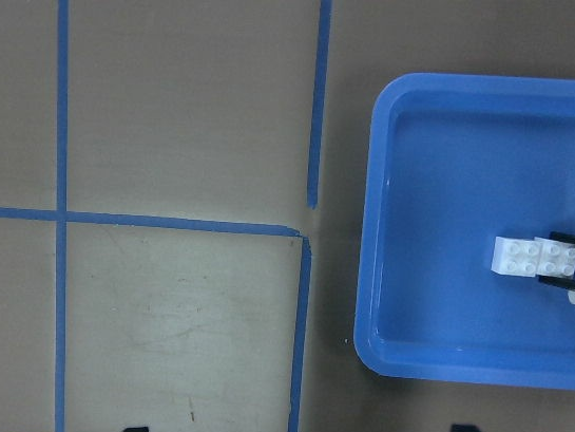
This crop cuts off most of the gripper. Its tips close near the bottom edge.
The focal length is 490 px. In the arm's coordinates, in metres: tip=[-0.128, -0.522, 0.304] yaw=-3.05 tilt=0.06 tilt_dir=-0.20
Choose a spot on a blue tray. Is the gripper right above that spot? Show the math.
Blue tray: at (480, 158)
Going straight down, the gripper lands at: (298, 283)
Gap right in the picture: about 0.166 m
Gap up in the picture: about 0.113 m
Picture right, in the arm's axes = (cos(yaw), sin(yaw)) = (cos(-3.05), sin(-3.05)) = (-0.996, -0.091)
Picture up, in the arm's axes = (-sin(yaw), cos(yaw)) = (0.091, -0.996)
Move = gap right * picture right + gap up * picture up = 0.166 * (-0.996, -0.091) + 0.113 * (0.091, -0.996) = (-0.155, -0.128) m
Goal = tip + move = (-0.128, -0.522) + (-0.155, -0.128) = (-0.283, -0.650) m
Distance to move = sqrt((-0.155)^2 + (-0.128)^2) = 0.201 m
Lined up (within 0.02 m)? 0.201 >= 0.02, so no
